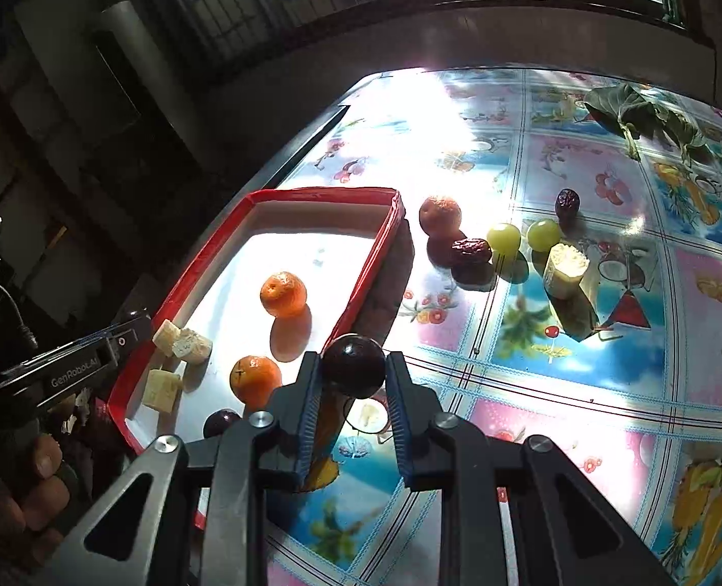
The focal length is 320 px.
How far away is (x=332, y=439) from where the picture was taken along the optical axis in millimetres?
181

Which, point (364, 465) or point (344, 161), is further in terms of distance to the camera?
point (344, 161)

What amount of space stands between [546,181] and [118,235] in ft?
6.184

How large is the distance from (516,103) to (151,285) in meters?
1.761

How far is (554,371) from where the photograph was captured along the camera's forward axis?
0.516 feet

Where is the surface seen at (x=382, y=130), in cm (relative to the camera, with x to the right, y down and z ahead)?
(3.2, -23.0, 40.3)

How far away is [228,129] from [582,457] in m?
2.166

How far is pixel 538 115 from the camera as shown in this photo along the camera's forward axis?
12.33 inches

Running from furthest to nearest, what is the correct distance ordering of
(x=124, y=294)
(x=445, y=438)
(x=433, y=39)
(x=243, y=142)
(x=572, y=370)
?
(x=243, y=142) → (x=124, y=294) → (x=433, y=39) → (x=572, y=370) → (x=445, y=438)

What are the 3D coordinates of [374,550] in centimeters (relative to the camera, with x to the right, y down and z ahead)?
(0.9, 14.3, 13.0)

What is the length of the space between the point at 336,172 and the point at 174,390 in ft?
1.003

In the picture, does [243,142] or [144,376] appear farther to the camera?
[243,142]

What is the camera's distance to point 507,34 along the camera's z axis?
0.756 meters

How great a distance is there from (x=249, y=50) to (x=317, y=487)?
1.981 meters

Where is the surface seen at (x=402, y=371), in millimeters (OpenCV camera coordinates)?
(15, 28, 109)

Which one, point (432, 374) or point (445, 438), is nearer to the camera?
point (445, 438)

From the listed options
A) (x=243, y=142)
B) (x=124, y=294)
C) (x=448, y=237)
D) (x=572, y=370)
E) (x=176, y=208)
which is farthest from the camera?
(x=243, y=142)

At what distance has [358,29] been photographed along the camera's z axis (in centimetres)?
97.7

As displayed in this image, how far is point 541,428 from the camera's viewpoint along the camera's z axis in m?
0.142

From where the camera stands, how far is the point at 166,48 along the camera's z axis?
3.759ft

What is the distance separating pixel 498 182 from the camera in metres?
0.263

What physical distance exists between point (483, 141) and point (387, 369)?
12.11 inches

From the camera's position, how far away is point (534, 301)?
0.187 metres
